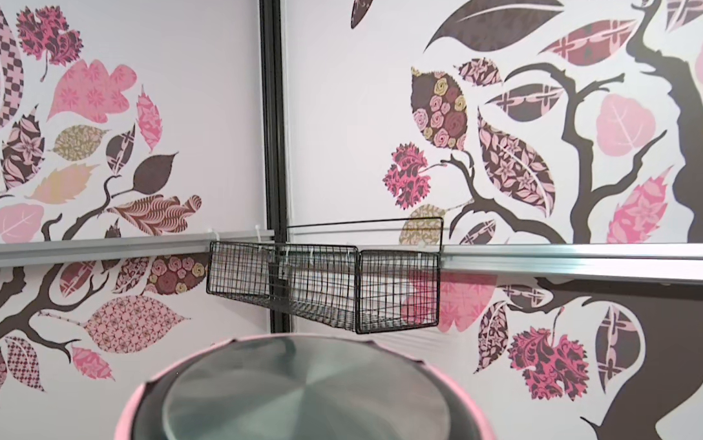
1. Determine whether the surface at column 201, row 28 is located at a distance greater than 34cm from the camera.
Yes
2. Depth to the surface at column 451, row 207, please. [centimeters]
~60.3cm
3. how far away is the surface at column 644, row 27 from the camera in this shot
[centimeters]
~47.7cm
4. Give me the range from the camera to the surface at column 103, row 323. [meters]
~0.636m
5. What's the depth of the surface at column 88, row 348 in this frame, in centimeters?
~61.8cm
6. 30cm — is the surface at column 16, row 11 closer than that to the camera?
No
